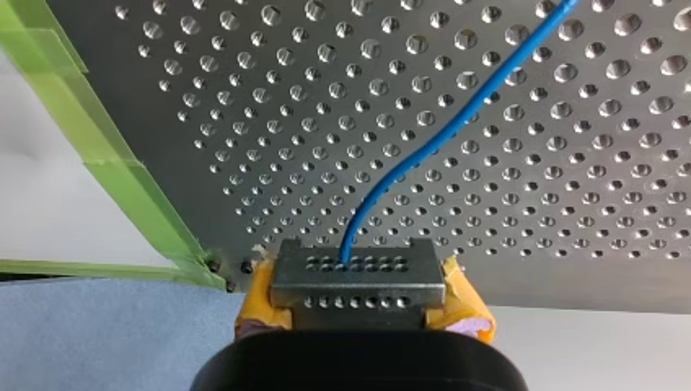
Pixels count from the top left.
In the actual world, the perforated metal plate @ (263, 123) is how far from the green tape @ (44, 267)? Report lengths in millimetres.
Approx. 333 mm
